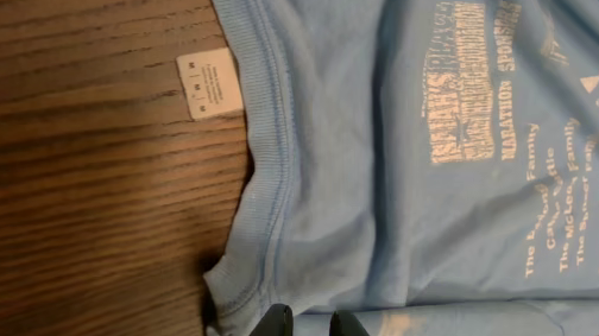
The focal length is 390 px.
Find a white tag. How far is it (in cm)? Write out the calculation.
Pixel: (208, 69)
Opposite edges: (203, 53), (218, 114)
Apparent span = √((218 - 203)² + (114 - 53)²) = 63 px
Real span ≈ 2.5 cm
Distance = focal length × real span / apparent span = 390 × 2.5 / 63 = 15.5 cm
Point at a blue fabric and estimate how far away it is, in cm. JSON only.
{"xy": [464, 209], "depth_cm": 22.9}
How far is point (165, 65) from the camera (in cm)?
15.1
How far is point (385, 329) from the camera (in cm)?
19.6
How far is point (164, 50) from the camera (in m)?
0.150
